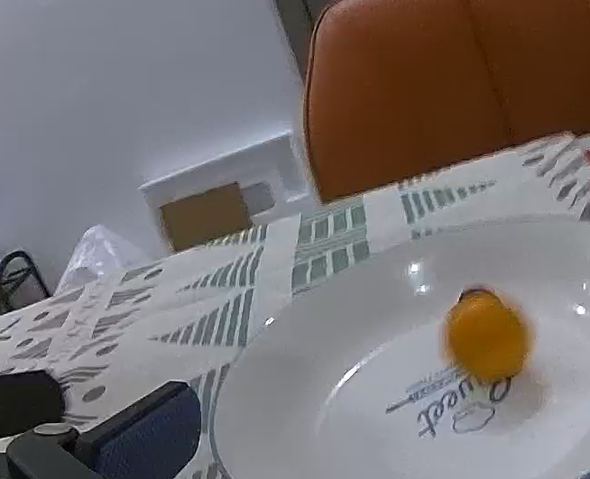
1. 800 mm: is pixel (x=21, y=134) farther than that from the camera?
Yes.
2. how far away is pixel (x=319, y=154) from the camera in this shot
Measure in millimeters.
731 mm.
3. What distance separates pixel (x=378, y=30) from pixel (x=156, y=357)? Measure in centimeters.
50.3 cm.
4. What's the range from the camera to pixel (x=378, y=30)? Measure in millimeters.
765 mm.
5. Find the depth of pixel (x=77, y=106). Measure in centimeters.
183.5 cm.
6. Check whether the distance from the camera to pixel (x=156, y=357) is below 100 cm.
Yes.
